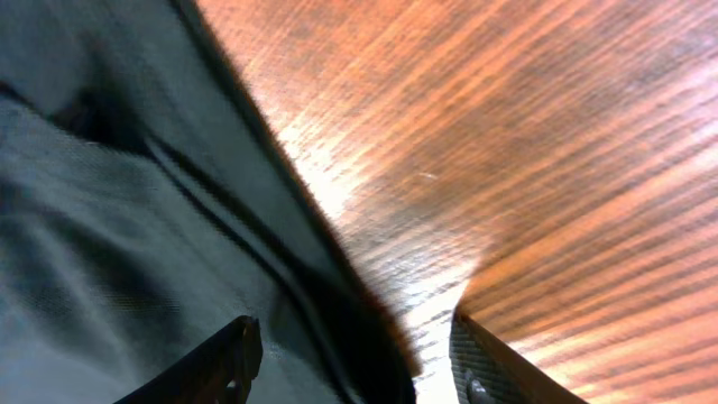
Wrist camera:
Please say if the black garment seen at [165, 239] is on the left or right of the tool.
left

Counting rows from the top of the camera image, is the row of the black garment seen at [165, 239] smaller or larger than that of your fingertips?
smaller

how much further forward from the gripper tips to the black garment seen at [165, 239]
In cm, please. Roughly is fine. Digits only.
2

